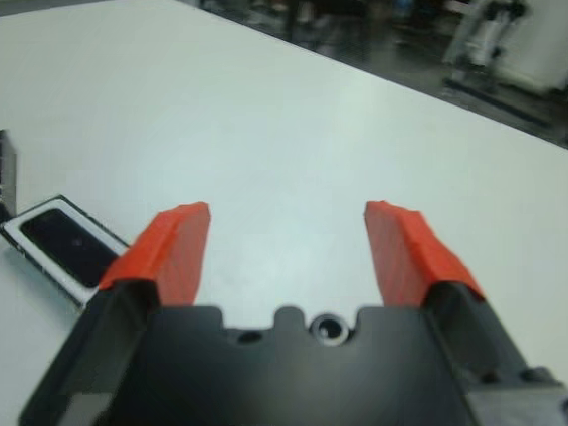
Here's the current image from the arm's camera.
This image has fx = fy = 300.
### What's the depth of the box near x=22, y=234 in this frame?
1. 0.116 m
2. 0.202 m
2

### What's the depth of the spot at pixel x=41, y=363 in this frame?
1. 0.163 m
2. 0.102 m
1

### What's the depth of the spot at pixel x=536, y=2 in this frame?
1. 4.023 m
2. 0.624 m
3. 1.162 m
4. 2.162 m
4

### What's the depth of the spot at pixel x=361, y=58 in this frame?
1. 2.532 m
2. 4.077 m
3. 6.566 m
1

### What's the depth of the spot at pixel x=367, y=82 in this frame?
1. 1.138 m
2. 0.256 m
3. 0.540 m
3

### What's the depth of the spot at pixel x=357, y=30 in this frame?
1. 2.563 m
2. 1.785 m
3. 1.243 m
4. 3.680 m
1

